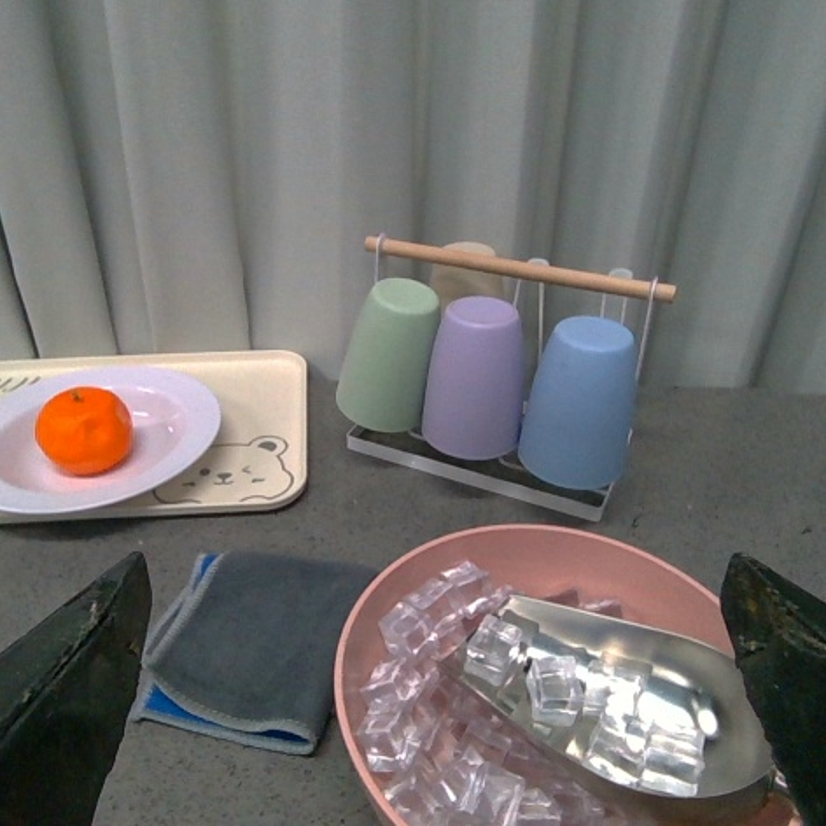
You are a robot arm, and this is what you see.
<question>what in-plane offset gets the end effector aligned with the metal scoop seen at column 627, row 695 in the wrist cam view
Give it in cm. Answer in JSON. Positive means left and up.</question>
<answer>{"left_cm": -11.0, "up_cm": -19.7}</answer>
<question>Robot, how far forward along the gripper's pointing direction is the metal scoop seen at column 627, row 695 from your fingertips, in cm? Answer in JSON.</question>
<answer>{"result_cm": 13.2}</answer>
